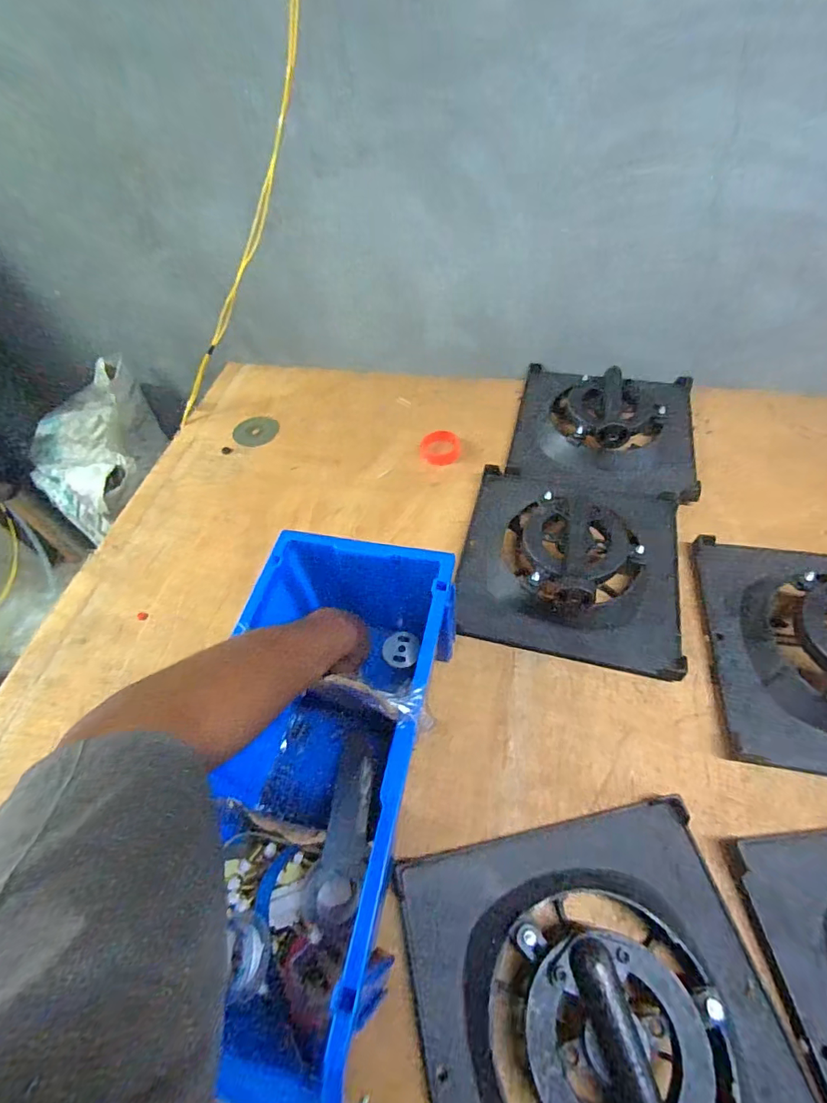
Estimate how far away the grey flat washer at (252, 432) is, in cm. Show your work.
Edges: (232, 438), (279, 426)
Real size ≈ 9.6 cm
Size in the image = √((279 - 232)² + (438 - 426)²) = 49 px
Focal length ≈ 480 px
Distance = focal length · real size / size in the image = 480 · 9.6 / 49 = 94.0 cm
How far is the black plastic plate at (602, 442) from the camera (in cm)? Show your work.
Edges: (517, 413), (693, 442)
Real size ≈ 30.2 cm
Size in the image = √((693 - 517)² + (442 - 413)²) = 178 px
Distance = focal length · real size / size in the image = 480 · 30.2 / 178 = 81.4 cm
